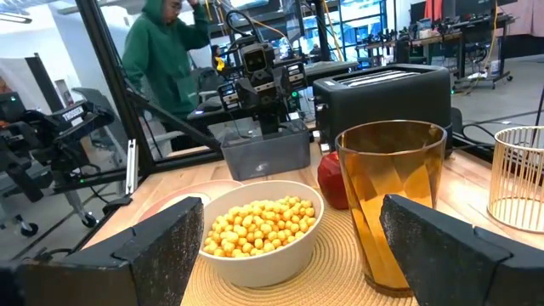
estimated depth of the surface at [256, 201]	0.384 m.
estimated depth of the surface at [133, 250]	0.062 m.
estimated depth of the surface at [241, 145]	0.566 m.
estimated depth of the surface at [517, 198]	0.341 m.
